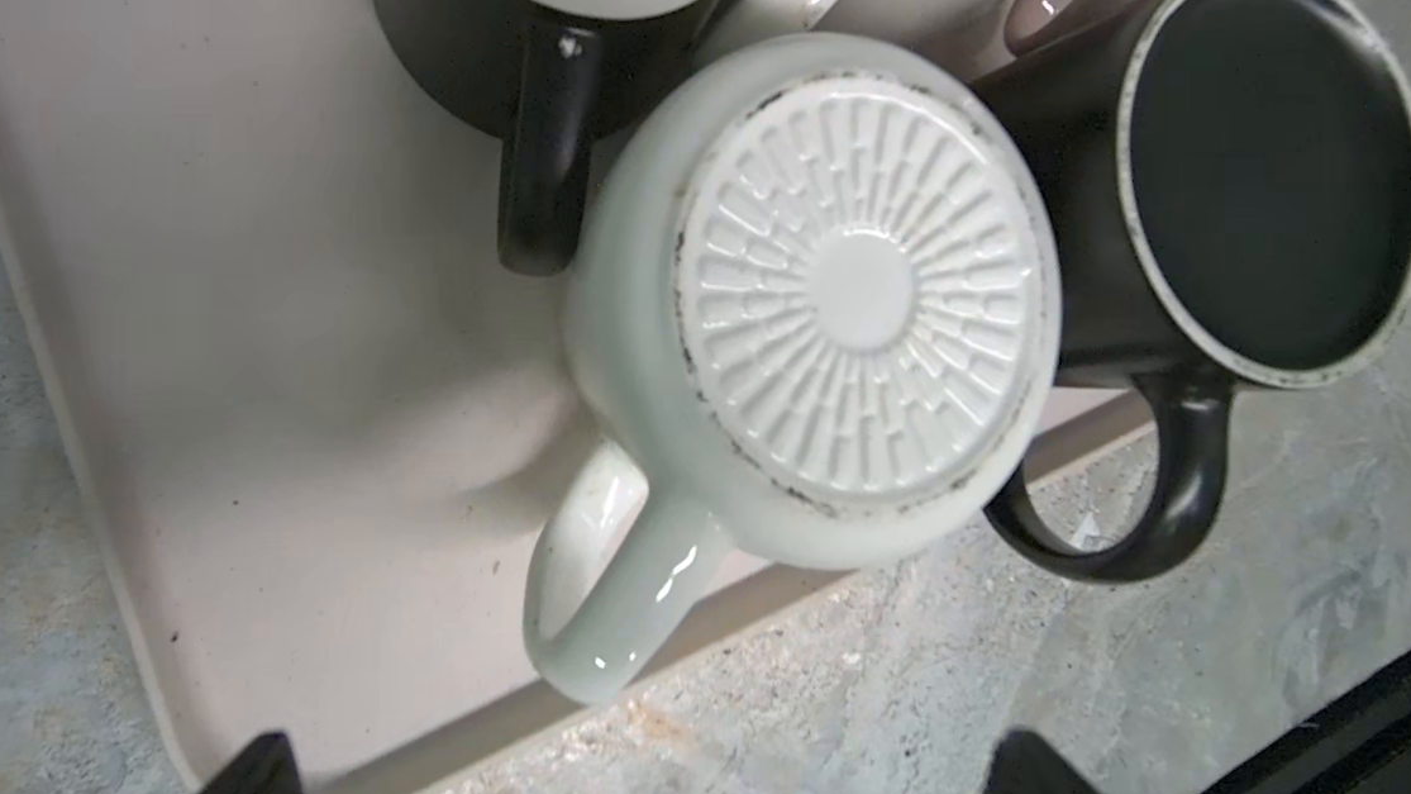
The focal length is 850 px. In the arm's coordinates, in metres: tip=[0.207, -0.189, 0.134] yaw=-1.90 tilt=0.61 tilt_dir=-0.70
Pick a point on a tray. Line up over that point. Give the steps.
Tray: at (36, 31)
Going straight down, the gripper lands at: (548, 623)
Error right in the picture ~ -0.110 m
Error up in the picture ~ 0.116 m
Picture right, in the arm's axes = (cos(yaw), sin(yaw)) = (cos(-1.90), sin(-1.90)) = (-0.323, -0.946)
Picture up, in the arm's axes = (-sin(yaw), cos(yaw)) = (0.946, -0.323)
Move = error right * picture right + error up * picture up = -0.110 * (-0.323, -0.946) + 0.116 * (0.946, -0.323) = (0.145, 0.067) m
Goal = tip + move = (0.207, -0.189) + (0.145, 0.067) = (0.352, -0.122) m
Distance to move = sqrt(0.145**2 + 0.067**2) = 0.160 m
Lined up already (within 0.02 m)? 0.160 >= 0.02, so no
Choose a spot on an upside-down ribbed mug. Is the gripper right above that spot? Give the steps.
Upside-down ribbed mug: at (864, 293)
Going straight down, the gripper lands at: (548, 623)
Error right in the picture ~ 0.052 m
Error up in the picture ~ 0.055 m
Picture right, in the arm's axes = (cos(yaw), sin(yaw)) = (cos(-1.90), sin(-1.90)) = (-0.323, -0.946)
Picture up, in the arm's axes = (-sin(yaw), cos(yaw)) = (0.946, -0.323)
Move = error right * picture right + error up * picture up = 0.052 * (-0.323, -0.946) + 0.055 * (0.946, -0.323) = (0.035, -0.067) m
Goal = tip + move = (0.207, -0.189) + (0.035, -0.067) = (0.242, -0.256) m
Distance to move = sqrt(0.035**2 + (-0.067)**2) = 0.076 m
Lined up (within 0.02 m)? 0.076 >= 0.02, so no
